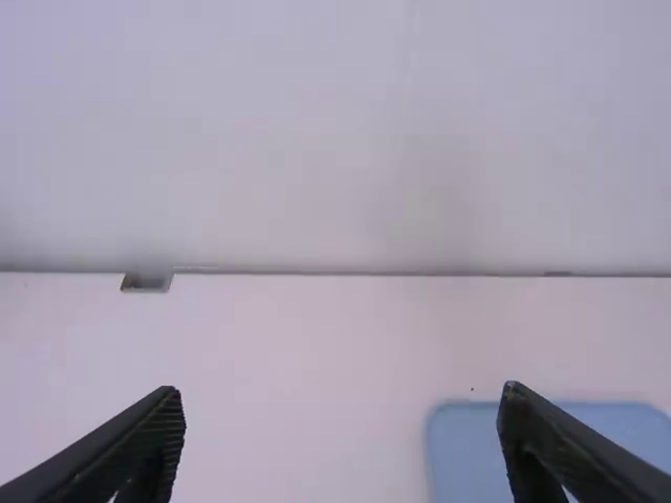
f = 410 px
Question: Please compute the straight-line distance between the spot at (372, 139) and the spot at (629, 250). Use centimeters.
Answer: 39.7

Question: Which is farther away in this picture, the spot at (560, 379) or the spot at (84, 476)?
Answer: spot at (560, 379)

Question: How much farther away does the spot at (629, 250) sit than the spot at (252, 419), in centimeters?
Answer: 11.2

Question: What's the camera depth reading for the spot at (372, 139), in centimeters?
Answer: 42.5

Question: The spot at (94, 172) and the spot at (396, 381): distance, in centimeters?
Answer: 41.7

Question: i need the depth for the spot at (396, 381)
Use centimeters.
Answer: 47.0

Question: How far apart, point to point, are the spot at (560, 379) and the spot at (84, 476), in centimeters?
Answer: 52.0

